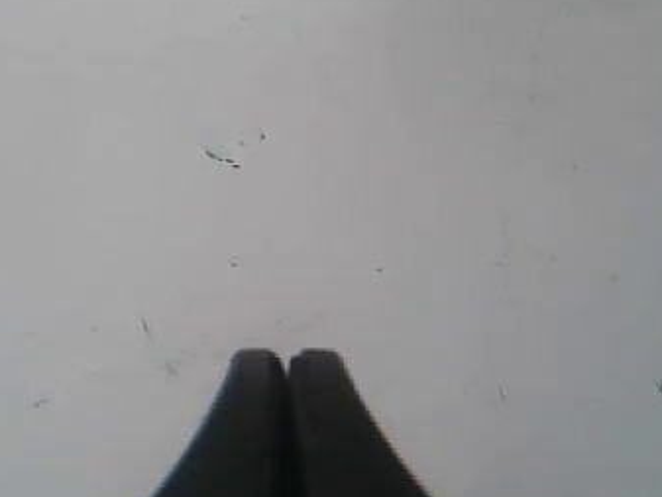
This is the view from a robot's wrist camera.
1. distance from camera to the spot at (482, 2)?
0.355 metres
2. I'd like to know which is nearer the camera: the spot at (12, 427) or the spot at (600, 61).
the spot at (12, 427)
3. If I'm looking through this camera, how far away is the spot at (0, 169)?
0.320 metres
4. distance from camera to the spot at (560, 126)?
0.322 metres
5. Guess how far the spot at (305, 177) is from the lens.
0.313 metres
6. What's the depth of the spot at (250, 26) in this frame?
0.354 metres
